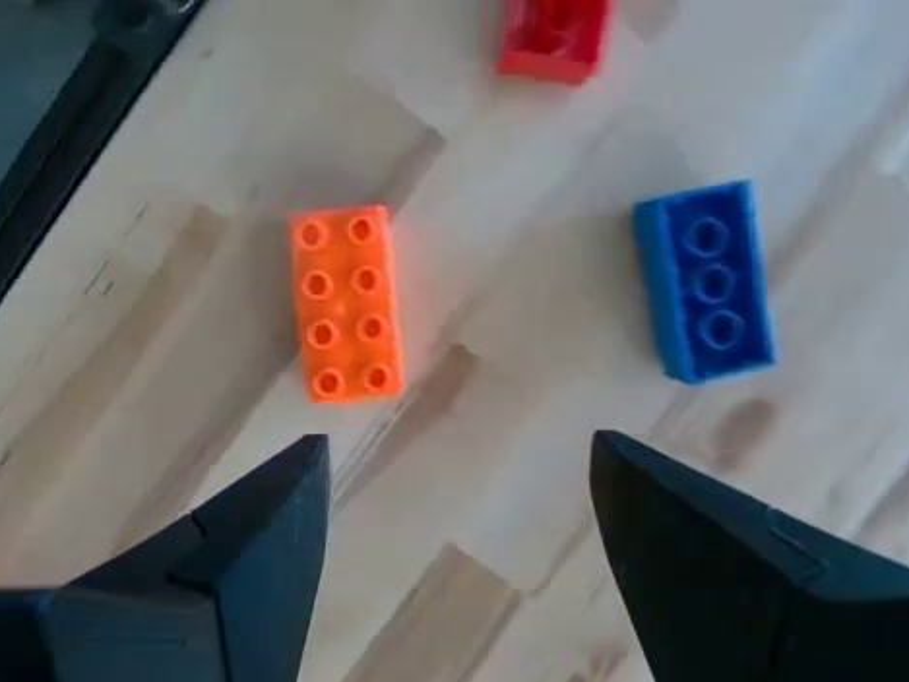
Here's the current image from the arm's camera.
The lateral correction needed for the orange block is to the left.
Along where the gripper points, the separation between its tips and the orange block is 4.1 in.
